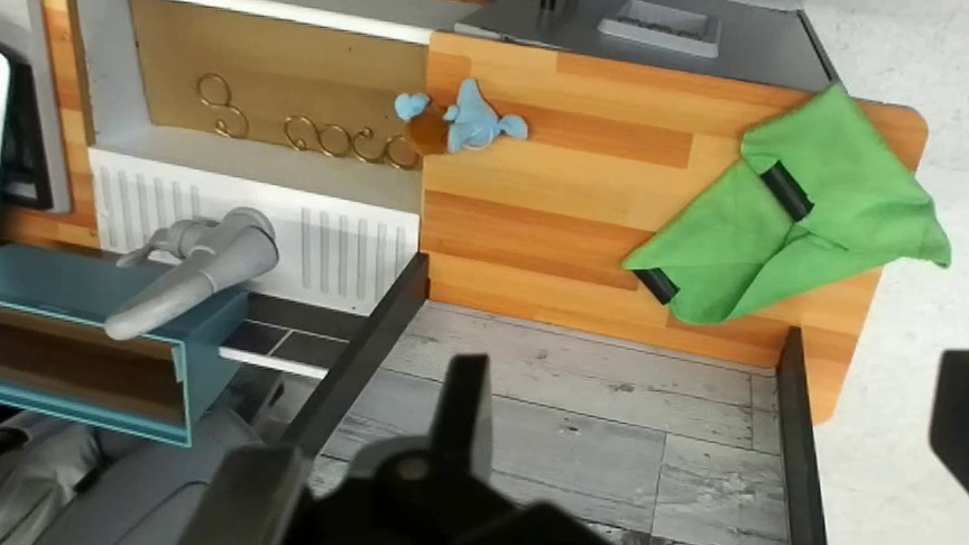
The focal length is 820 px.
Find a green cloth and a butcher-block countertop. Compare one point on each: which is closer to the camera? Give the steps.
Green cloth: pixel (839, 209), depth ≈ 62.5 cm
Butcher-block countertop: pixel (560, 197), depth ≈ 70.6 cm
Compare the depths: 62.5 < 70.6
Closer to the camera: green cloth
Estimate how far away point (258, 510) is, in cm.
10.2
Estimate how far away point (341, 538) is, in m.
0.109
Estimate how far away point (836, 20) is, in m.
1.134
